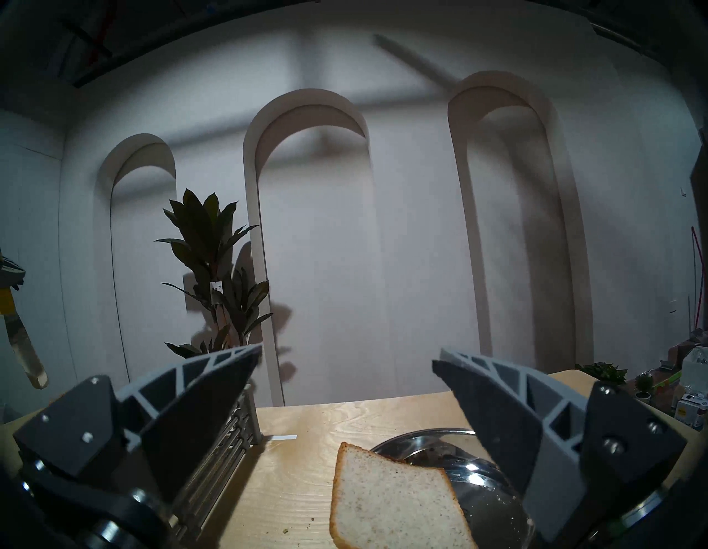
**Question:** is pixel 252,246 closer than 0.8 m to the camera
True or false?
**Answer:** False.

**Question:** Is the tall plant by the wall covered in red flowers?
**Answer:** No, the tall plant has dark green leaves and no red flowers.

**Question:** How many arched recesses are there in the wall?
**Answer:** There are three arched recesses in the wall.

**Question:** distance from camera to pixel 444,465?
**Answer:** 0.26 m.

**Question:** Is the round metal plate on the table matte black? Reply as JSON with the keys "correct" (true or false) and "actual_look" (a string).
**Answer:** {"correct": false, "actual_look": "shiny silver"}

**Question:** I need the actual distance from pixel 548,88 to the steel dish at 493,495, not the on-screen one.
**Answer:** 2.30 m.

